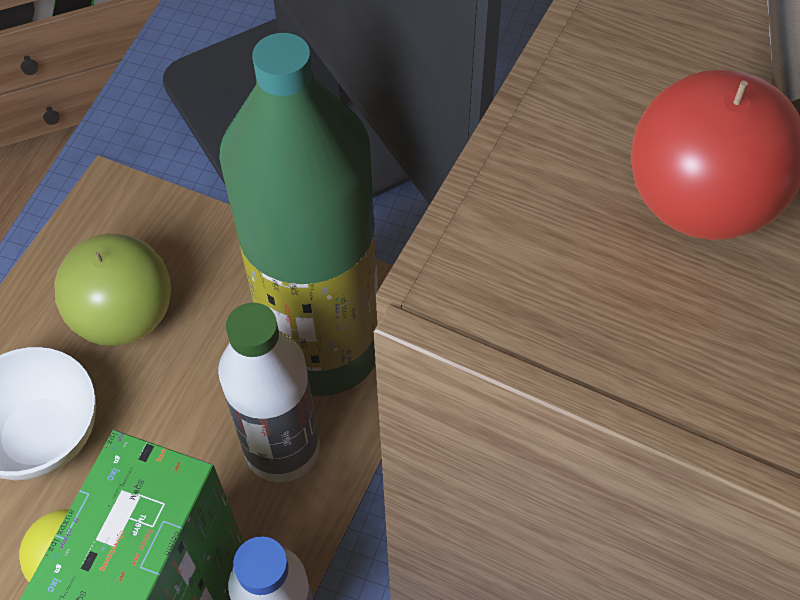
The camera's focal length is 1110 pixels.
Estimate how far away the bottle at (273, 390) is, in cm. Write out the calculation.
True span ≈ 5.2 cm
Endpoints: (226, 400), (308, 384)
Span in pixels = √((308 − 226)² + (400 − 384)²) = 84 px
Distance = focal length × true span / span in pixels = 1110 × 5.2 / 84 = 68.7 cm
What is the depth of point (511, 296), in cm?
43.1
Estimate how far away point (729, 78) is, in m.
0.411
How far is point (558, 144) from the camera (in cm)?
47.0
